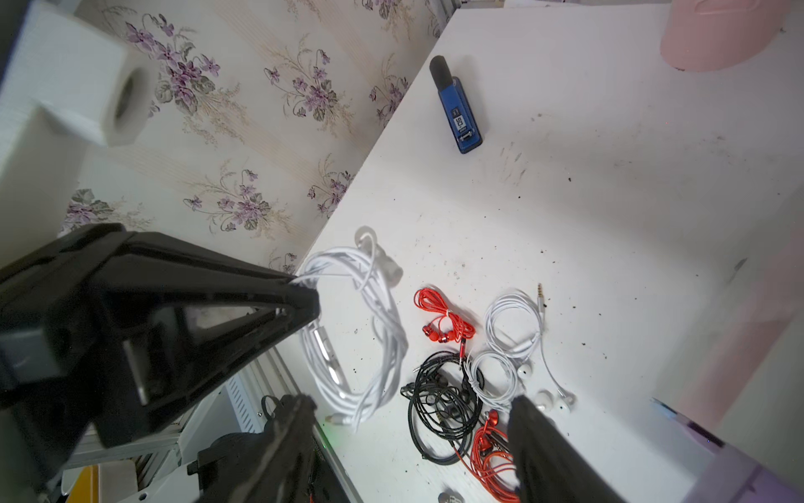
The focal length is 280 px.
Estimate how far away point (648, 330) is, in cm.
26.7
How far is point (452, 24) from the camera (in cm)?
54.7
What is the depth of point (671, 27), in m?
0.327
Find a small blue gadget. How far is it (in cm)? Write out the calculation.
Position in the image: (450, 89)
Edges: (437, 55), (472, 149)
Apparent size = √((472 - 437)² + (149 - 55)²) = 100 px
True size ≈ 15.2 cm
Distance from the camera = focal length × true size / apparent size = 280 × 15.2 / 100 = 42.6 cm
